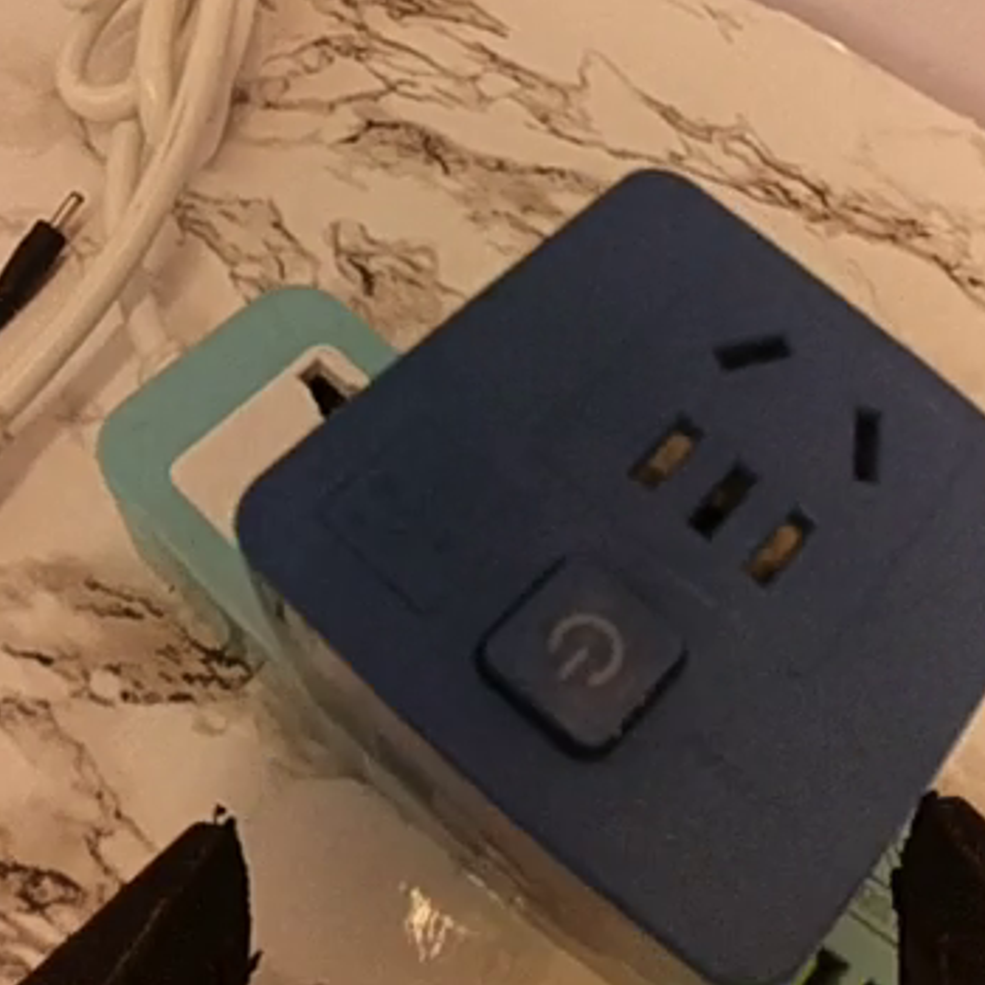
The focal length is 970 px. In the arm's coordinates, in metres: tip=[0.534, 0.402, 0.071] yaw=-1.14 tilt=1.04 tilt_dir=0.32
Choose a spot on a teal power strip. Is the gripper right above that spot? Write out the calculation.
Teal power strip: pixel (212, 465)
Going straight down, the gripper lands at: (564, 875)
Error right in the image ≈ -0.047 m
Error up in the image ≈ 0.058 m
Image right, in the arm's axes = (cos(yaw), sin(yaw)) = (cos(-1.14), sin(-1.14)) = (0.418, -0.909)
Image up, in the arm's axes = (-sin(yaw), cos(yaw)) = (0.909, 0.418)
Move = error right × image right + error up × image up = -0.047 × (0.418, -0.909) + 0.058 × (0.909, 0.418) = (0.033, 0.067) m
New position = tip + move = (0.534, 0.402) + (0.033, 0.067) = (0.567, 0.469) m
Distance to move = √(0.033² + 0.067²) = 0.075 m
Lined up (within 0.02 m)? 0.075 ≥ 0.02, so no
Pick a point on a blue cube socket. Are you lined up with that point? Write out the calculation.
Blue cube socket: pixel (665, 533)
Going straight down, the gripper lands at: (564, 875)
Error right in the image ≈ 0.002 m
Error up in the image ≈ 0.026 m
Image right, in the arm's axes = (cos(yaw), sin(yaw)) = (cos(-1.14), sin(-1.14)) = (0.418, -0.909)
Image up, in the arm's axes = (-sin(yaw), cos(yaw)) = (0.909, 0.418)
Move = error right × image right + error up × image up = 0.002 × (0.418, -0.909) + 0.026 × (0.909, 0.418) = (0.024, 0.009) m
New position = tip + move = (0.534, 0.402) + (0.024, 0.009) = (0.558, 0.411) m
Distance to move = √(0.024² + 0.009²) = 0.026 m
Lined up (within 0.02 m)? 0.026 ≥ 0.02, so no
